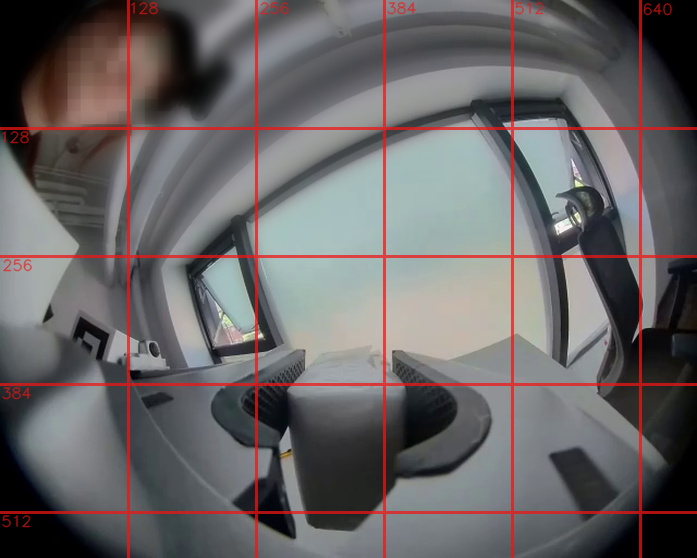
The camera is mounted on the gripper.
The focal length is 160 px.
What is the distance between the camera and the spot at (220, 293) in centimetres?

135.6 cm.

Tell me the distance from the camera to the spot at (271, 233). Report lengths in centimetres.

102.0 cm.

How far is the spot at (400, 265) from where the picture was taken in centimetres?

81.1 cm.

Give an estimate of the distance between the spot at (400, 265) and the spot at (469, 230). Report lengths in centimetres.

40.0 cm.

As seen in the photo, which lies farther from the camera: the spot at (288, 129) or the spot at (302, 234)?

The spot at (302, 234).

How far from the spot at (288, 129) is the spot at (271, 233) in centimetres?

64.8 cm.

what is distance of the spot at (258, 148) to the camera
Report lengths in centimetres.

58.0 cm.

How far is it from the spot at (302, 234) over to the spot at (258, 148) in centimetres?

51.5 cm.

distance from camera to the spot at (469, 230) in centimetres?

69.8 cm.

